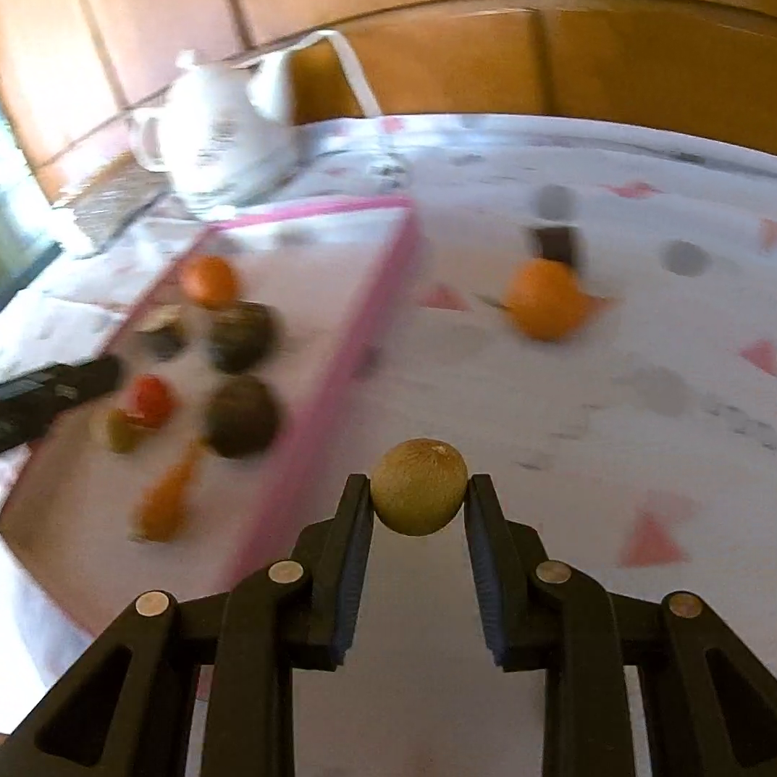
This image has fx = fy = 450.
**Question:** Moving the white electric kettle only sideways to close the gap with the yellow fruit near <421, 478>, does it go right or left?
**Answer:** Right

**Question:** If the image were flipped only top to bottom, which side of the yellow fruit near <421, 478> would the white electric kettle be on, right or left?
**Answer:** Left

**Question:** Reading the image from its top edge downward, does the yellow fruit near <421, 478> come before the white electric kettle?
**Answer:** No

